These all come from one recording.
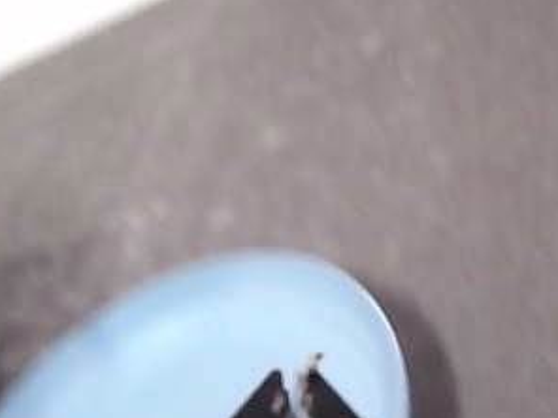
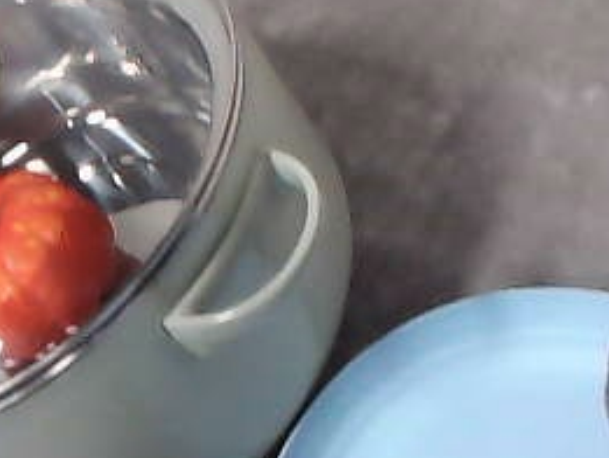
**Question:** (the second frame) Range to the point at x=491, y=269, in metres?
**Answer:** 0.439m

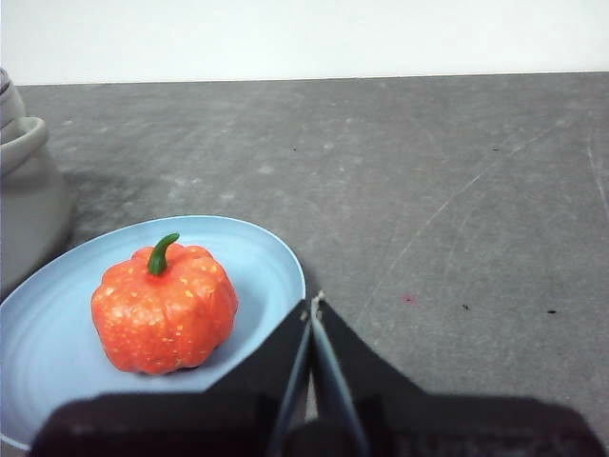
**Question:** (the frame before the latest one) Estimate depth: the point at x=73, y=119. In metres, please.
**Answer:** 0.485m

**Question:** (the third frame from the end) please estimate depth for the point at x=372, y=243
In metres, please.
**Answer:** 0.365m

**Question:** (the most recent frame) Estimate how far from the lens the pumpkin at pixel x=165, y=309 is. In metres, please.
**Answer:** 0.227m

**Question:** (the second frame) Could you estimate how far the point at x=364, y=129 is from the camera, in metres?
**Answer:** 0.504m

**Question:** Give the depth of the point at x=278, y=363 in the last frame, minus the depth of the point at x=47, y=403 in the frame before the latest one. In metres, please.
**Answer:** -0.236m

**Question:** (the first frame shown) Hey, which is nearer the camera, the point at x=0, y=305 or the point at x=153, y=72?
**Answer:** the point at x=0, y=305

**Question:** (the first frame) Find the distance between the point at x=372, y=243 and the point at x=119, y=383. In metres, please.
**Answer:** 0.124m

